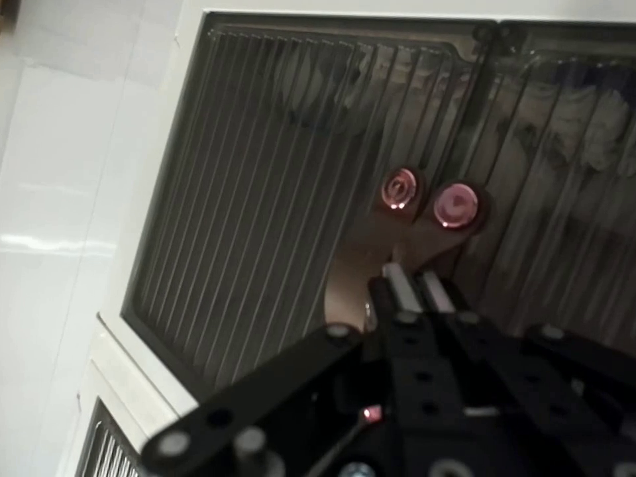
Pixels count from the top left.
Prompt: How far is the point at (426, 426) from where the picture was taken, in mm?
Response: 83

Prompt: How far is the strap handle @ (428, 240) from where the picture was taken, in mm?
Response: 161

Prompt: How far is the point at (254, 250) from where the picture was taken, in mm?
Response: 238

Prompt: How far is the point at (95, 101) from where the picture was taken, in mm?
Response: 1192

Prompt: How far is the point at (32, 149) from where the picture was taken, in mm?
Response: 1505

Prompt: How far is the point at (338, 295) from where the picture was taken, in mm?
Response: 176

